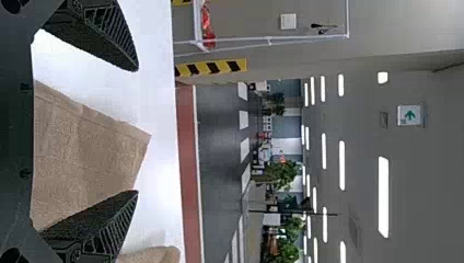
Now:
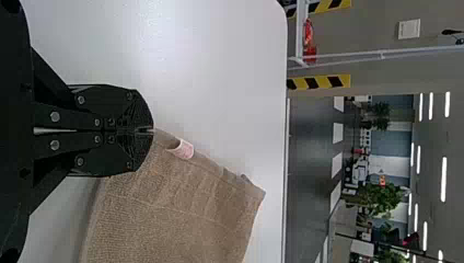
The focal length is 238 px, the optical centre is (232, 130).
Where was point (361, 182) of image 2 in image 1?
[266, 162]
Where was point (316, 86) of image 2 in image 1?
[217, 70]
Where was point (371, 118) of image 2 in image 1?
[271, 106]
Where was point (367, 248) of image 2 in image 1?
[275, 218]
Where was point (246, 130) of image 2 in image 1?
[128, 82]
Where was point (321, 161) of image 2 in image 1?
[229, 147]
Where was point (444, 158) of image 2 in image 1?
[323, 134]
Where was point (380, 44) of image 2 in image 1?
[268, 32]
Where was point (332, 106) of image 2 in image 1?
[236, 95]
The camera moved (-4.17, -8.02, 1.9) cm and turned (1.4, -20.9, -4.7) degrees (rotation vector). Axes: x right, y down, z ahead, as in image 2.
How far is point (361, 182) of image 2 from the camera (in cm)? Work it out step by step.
In image 1: (266, 162)
Lens distortion: small
Corrected for the turn = (266, 162) rotated by (-1.4, 20.9, 4.7) degrees = (361, 180)
Parallax in y = 180 - 182 = -2 px, too small to triangulate
Estimated depth ≈ 841.3 cm
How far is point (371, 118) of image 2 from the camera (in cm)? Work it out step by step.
In image 1: (271, 106)
Lens distortion: small
Corrected for the turn = (271, 106) rotated by (-1.4, 20.9, 4.7) degrees = (372, 117)
Parallax in x = 372 - 371 = 1 px, too small to triangulate
Estimated depth ≈ 1234.8 cm
